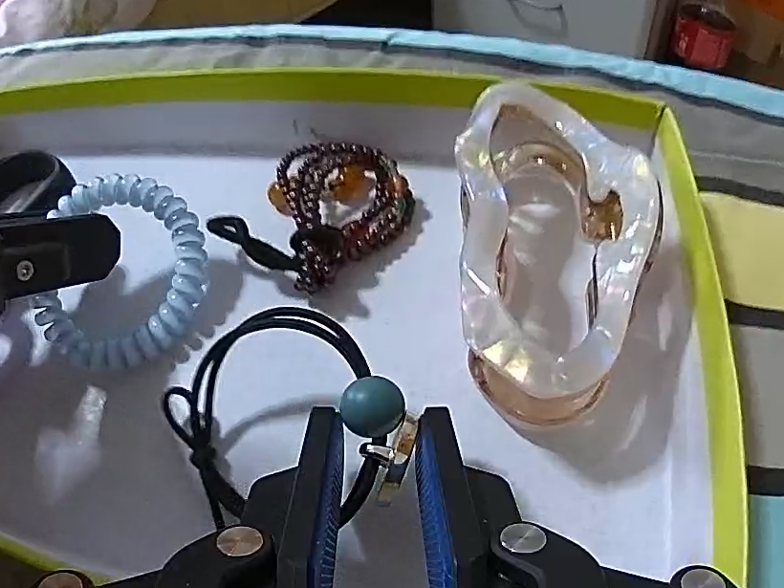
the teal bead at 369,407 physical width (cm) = 1.2
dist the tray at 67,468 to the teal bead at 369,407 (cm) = 8.9
